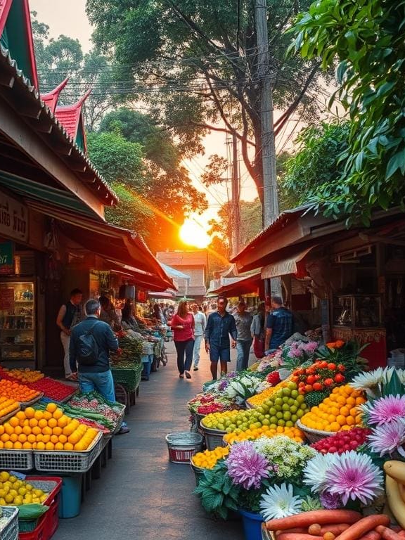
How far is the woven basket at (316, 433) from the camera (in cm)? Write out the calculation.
Edges: (296, 421), (333, 434)
Real span ~ 38.5 cm
Span in the image = sqrt((333 - 296)**2 + (434 - 421)**2) = 39 px
Focal length ~ 560 px
Distance from the camera = focal length * real span / span in the image = 560 * 38.5 / 39 = 552.8 cm
